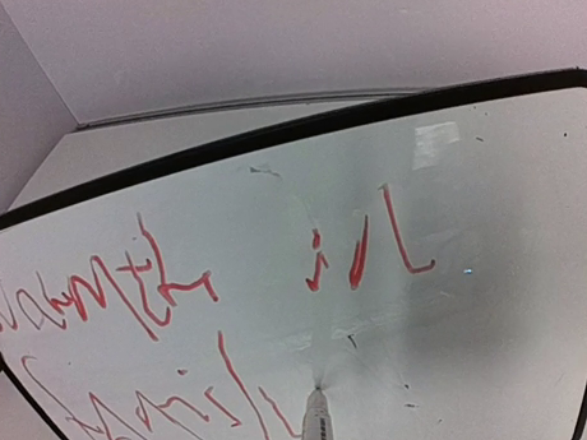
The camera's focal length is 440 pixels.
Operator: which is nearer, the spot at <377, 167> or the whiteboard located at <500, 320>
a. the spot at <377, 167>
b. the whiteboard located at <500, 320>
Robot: a. the spot at <377, 167>
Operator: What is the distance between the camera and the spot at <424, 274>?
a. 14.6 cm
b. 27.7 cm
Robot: a. 14.6 cm
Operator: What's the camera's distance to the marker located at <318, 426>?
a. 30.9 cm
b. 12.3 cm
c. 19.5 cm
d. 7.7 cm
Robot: b. 12.3 cm
